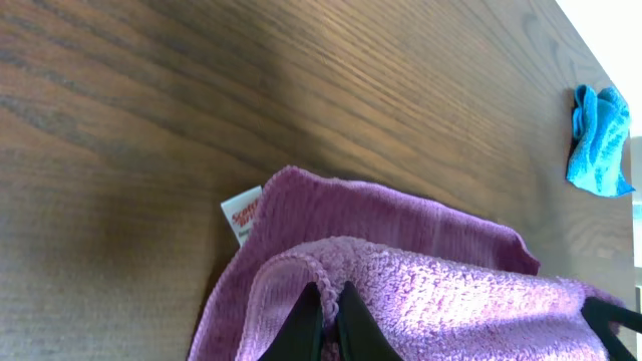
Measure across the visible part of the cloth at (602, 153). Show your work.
Physical size ≈ 17.1 cm
Endpoints: (599, 195), (607, 88)
Apparent size = √((607 - 599)² + (195 - 88)²) = 107 px
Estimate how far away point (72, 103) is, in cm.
12.0
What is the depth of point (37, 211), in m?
0.113
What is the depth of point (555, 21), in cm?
45.4
